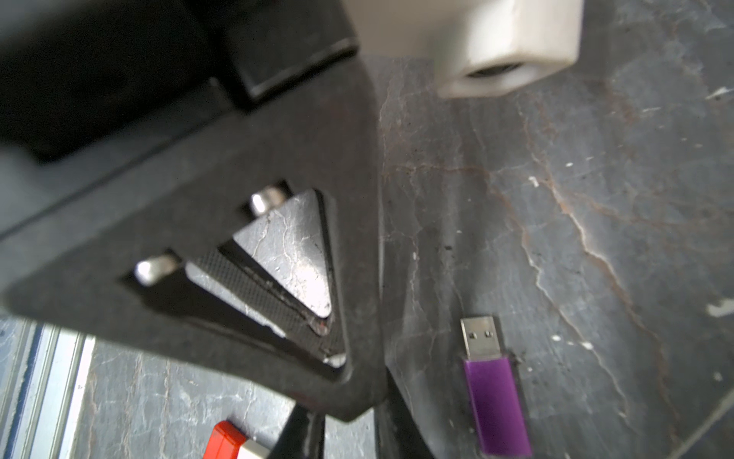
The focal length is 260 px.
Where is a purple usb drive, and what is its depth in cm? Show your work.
Position in the image: (493, 391)
Opposite edges: (469, 393), (514, 383)
Size in pixels = sqrt((514 - 469)**2 + (393 - 383)**2) = 46 px
Real size ~ 1.7 cm
Depth = focal length * real size / size in pixels = 260 * 1.7 / 46 = 9.6 cm
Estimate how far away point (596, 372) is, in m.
0.095
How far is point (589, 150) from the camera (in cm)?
10.7
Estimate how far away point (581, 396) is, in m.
0.095
